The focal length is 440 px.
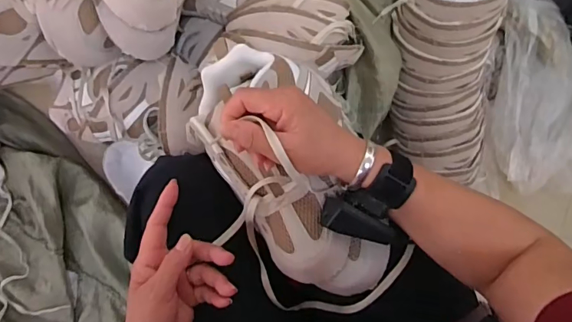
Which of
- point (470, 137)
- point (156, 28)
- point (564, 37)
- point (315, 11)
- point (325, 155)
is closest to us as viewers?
point (325, 155)

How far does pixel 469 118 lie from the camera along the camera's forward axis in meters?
0.746

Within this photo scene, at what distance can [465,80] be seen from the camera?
73.1 cm

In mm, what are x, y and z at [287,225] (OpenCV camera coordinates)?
(2, 62, 423)

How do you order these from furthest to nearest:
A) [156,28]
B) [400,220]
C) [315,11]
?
[315,11] > [156,28] > [400,220]

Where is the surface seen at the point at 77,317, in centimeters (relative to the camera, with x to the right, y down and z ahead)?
(-39.0, 29.1, 81.9)

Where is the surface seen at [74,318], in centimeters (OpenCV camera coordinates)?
(-39.2, 29.3, 81.5)

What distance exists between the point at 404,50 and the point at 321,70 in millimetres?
188

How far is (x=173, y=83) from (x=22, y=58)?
0.177 m

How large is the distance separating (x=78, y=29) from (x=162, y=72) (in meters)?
0.120

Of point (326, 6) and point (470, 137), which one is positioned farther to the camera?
point (470, 137)

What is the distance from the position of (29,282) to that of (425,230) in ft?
2.387

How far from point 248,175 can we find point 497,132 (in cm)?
62.5

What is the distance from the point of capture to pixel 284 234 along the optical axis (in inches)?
16.69

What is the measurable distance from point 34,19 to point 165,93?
171 mm

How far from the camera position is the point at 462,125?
2.456 feet

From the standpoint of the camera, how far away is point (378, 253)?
1.485 ft

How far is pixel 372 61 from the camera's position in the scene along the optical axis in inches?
27.20

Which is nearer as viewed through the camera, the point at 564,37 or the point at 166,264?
the point at 166,264

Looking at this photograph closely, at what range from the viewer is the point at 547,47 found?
82.7 centimetres

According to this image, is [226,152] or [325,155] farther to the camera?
[226,152]

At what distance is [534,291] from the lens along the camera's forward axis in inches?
13.02

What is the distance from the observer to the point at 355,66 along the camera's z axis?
0.725 m
